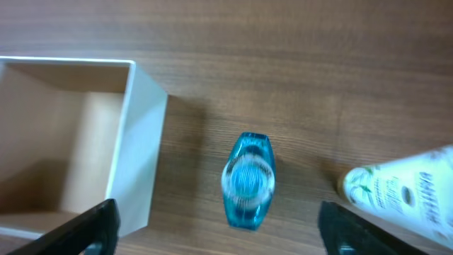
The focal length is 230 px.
Input: how wide the blue bottle is in cm?
Output: ~3.1 cm
Input: How long does the blue bottle measure from end to end in cm?
Output: ~7.0 cm
